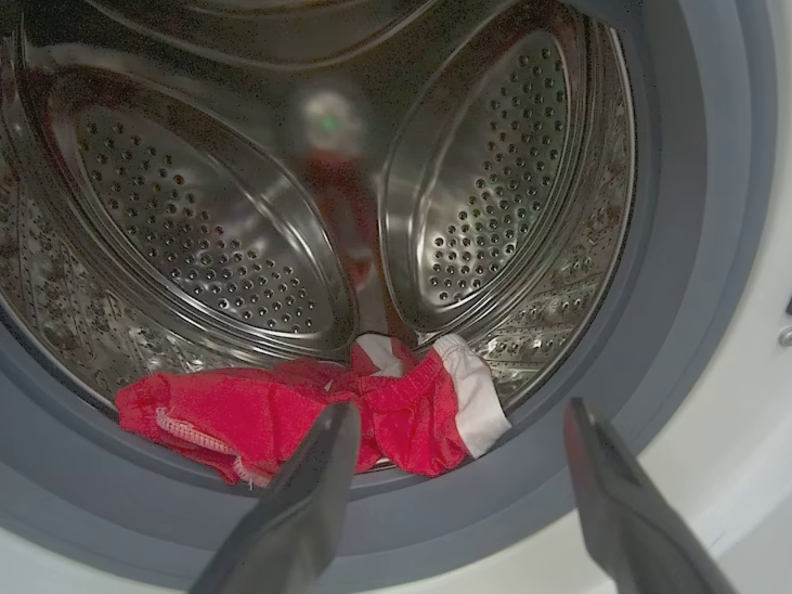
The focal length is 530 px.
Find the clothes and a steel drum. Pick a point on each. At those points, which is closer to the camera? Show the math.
Clothes: at (252, 424), depth ≈ 27.7 cm
Steel drum: at (220, 212), depth ≈ 49.5 cm
Depths: 27.7 < 49.5
Answer: clothes
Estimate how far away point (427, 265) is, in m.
0.53
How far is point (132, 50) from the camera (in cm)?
41.5
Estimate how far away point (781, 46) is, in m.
0.17
